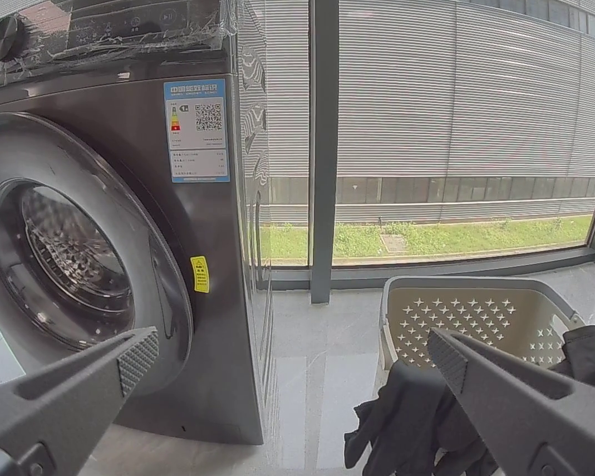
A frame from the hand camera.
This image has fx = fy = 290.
**In this picture, how far from the camera is the machine seen at (106, 205)?
1. 275 millimetres
2. 137 millimetres
3. 552 millimetres**
1

**the point at (363, 418) further from lens than the point at (525, 173)
1. Yes
2. No**
2

**What's the z-distance of the point at (487, 337) from the camera?
1. 1627 millimetres
2. 2685 millimetres
3. 986 millimetres
4. 598 millimetres**
4

**Estimate the camera's range to the point at (233, 66).
1. 157 millimetres
2. 253 millimetres**
2

**Is the point at (532, 236) nearer to the point the photo was taken from than the point at (100, 273)?
1. Yes
2. No**
2

**Distance of the point at (415, 413) from the lens?
1. 1245 millimetres
2. 538 millimetres
3. 354 millimetres
4. 819 millimetres**
3

**Estimate how far the machine seen at (106, 205) lies from the point at (415, 413) in the physical scene.
1. 459 millimetres
2. 276 millimetres**
1

